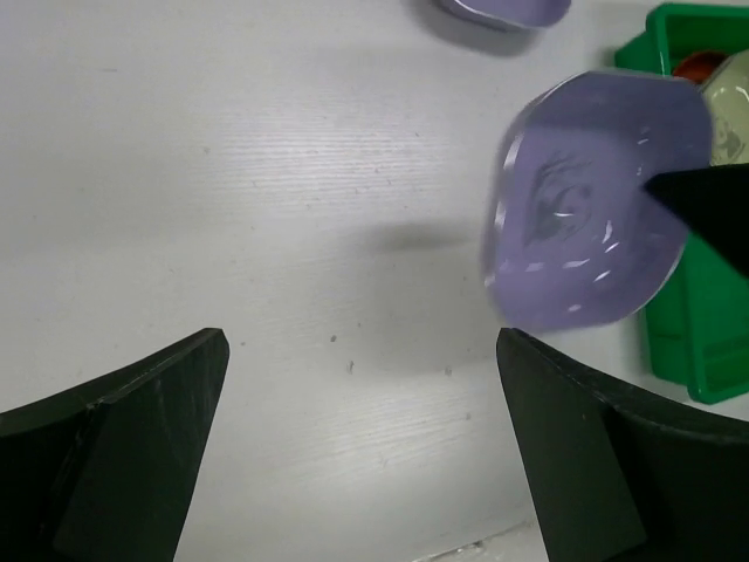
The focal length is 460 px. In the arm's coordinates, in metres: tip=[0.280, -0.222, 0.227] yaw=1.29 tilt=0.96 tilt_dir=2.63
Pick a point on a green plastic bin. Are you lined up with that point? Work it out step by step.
Green plastic bin: pixel (698, 315)
Where the gripper would land if lowered straight down: (281, 317)
Error right in the image ≈ 0.372 m
Error up in the image ≈ -0.002 m
Image right, in the arm's axes = (cos(yaw), sin(yaw)) = (cos(1.29), sin(1.29)) = (0.277, 0.961)
Image up, in the arm's axes = (-sin(yaw), cos(yaw)) = (-0.961, 0.277)
Move = error right · image right + error up · image up = 0.372 · (0.277, 0.961) + (-0.002) · (-0.961, 0.277) = (0.105, 0.357) m
Target = tip + move = (0.280, -0.222) + (0.105, 0.357) = (0.385, 0.135) m
Length of the move = √(0.105² + 0.357²) = 0.372 m
Lined up (within 0.02 m)? 0.372 ≥ 0.02, so no
